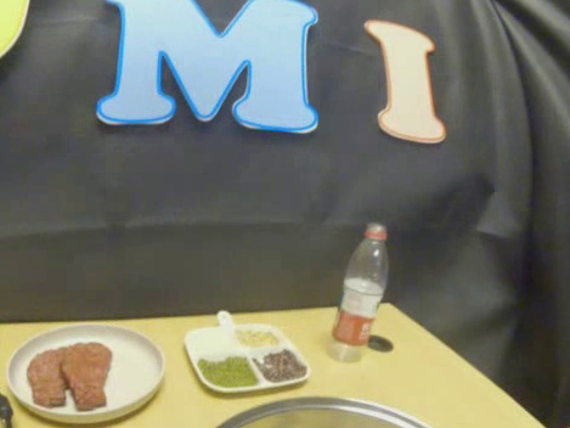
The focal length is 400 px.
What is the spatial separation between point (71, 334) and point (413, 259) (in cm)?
71.2

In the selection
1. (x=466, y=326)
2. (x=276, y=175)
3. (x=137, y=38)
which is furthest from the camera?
(x=466, y=326)

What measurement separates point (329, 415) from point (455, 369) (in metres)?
0.368

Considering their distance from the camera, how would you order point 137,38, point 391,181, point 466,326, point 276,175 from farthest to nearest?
point 466,326 → point 391,181 → point 276,175 → point 137,38

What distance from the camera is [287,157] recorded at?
66.9 centimetres

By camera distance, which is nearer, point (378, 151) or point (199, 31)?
point (199, 31)

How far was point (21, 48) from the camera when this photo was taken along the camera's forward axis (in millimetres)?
447

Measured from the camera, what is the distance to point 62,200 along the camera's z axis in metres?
0.523

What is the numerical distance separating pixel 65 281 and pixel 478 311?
0.980 metres

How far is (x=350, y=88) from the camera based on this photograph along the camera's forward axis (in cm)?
69.9

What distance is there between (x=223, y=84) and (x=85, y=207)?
315 millimetres

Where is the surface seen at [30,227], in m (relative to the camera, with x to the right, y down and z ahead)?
(-0.383, 0.007, 0.505)

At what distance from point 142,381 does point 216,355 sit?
116mm

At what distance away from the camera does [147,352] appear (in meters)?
0.480

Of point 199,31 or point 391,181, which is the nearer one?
point 199,31

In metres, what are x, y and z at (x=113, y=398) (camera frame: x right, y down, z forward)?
(-0.200, 0.250, 0.383)

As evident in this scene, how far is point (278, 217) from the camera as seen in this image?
0.681m

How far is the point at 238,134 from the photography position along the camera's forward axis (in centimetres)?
62.6

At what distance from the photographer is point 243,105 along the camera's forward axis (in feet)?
2.043

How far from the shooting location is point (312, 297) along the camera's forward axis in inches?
29.42

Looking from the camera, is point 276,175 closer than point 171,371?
No

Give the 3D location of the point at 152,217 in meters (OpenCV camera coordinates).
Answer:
(-0.207, 0.002, 0.590)

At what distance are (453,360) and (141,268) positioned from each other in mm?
583
